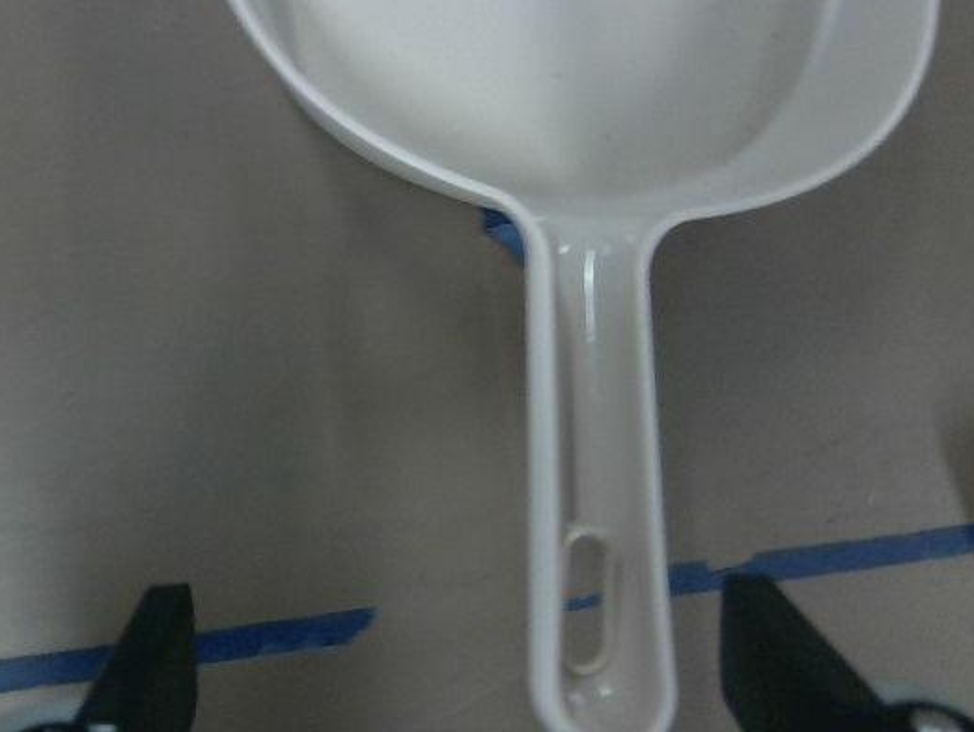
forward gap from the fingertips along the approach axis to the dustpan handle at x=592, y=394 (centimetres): 5
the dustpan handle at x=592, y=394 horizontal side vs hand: right
